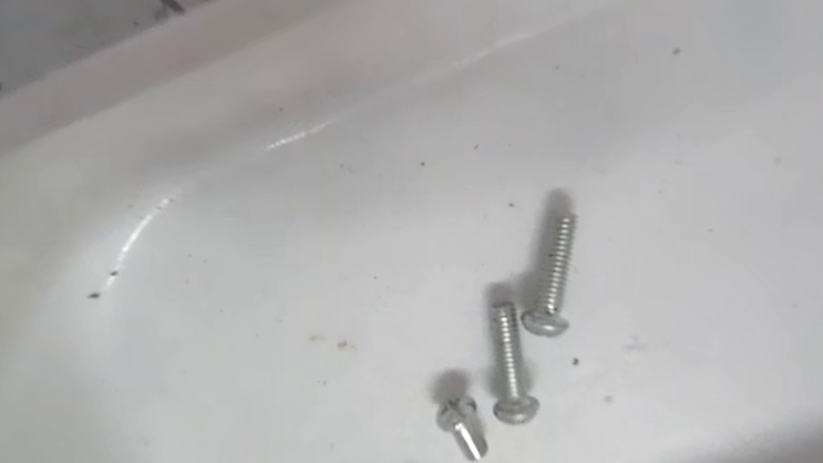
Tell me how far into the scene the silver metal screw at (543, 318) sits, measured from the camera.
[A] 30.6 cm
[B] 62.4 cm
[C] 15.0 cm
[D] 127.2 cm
C
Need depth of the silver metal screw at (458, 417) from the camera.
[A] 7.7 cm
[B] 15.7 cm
B
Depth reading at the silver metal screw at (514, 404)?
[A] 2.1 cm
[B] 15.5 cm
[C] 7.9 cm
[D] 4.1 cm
B
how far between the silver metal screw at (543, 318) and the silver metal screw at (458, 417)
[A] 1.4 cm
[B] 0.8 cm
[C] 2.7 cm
C
